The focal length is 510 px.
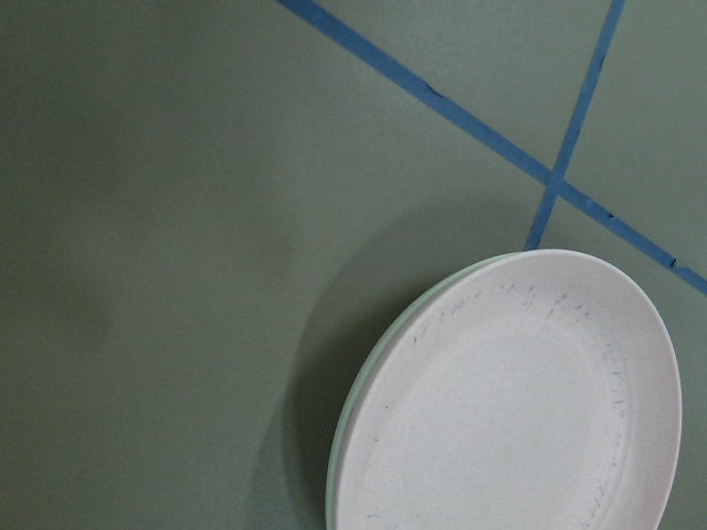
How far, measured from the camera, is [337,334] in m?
0.255

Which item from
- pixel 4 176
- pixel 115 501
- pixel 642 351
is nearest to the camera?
pixel 4 176

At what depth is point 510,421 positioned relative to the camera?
0.280 m

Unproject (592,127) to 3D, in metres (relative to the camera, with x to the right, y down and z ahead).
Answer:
(0.146, -0.086, 0.314)

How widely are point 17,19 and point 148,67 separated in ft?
0.156

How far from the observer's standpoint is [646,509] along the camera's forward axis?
30.9 cm

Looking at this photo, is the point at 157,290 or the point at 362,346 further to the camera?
the point at 362,346

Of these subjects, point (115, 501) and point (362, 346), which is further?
point (362, 346)

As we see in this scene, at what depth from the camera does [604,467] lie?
310mm

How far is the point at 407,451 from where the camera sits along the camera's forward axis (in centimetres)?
25.3

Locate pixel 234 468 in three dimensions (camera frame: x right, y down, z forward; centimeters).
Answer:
(-5.5, 9.2, 23.6)

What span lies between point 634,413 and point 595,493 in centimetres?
5.3

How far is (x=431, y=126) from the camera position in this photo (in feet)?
0.883

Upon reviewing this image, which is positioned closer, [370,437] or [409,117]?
[370,437]

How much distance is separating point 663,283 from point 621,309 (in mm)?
91

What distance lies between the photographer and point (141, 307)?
0.714 feet

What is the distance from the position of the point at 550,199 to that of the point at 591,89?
73mm

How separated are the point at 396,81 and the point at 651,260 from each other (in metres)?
0.216

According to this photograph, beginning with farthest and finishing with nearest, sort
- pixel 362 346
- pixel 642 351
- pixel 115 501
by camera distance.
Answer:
pixel 642 351 → pixel 362 346 → pixel 115 501

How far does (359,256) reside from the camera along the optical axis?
0.258 m

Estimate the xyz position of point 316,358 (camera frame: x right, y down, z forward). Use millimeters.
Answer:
(-18, 44, 251)

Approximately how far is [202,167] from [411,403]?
14.8 cm

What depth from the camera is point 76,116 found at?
202 mm
